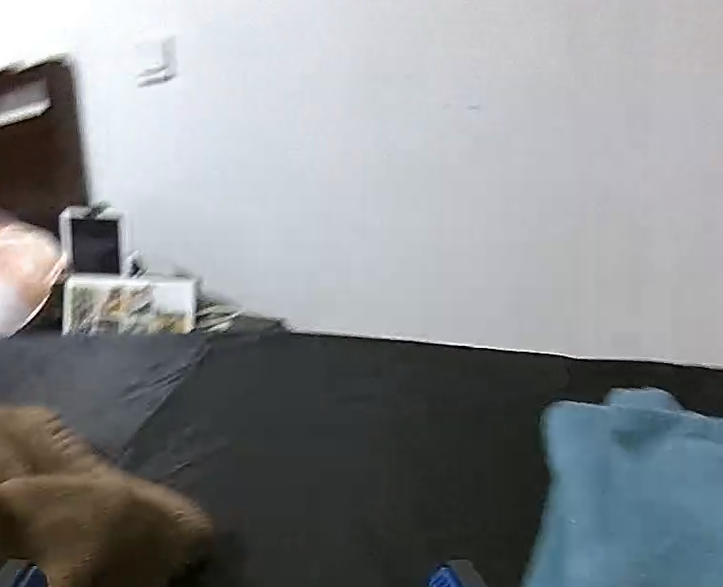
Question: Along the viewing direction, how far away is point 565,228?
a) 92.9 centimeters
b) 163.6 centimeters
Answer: a)

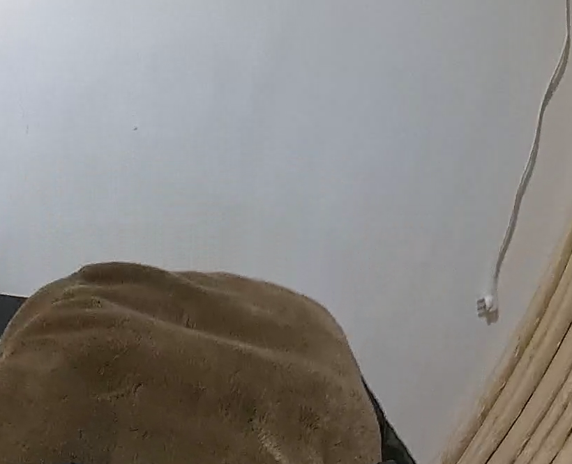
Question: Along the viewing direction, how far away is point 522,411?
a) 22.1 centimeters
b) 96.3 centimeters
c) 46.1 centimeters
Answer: b)

